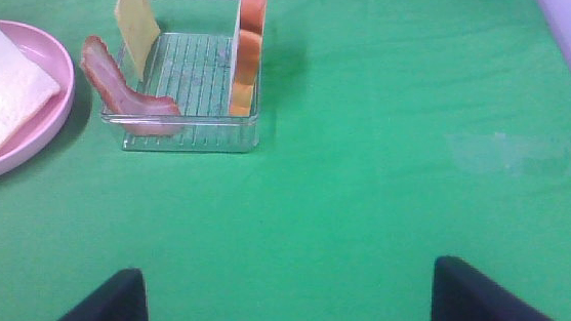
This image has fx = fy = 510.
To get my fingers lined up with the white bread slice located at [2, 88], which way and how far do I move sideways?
left 24.8 centimetres
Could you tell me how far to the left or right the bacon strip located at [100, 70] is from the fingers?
left 14.3 centimetres
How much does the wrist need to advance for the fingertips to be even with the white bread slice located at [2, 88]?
37.2 centimetres
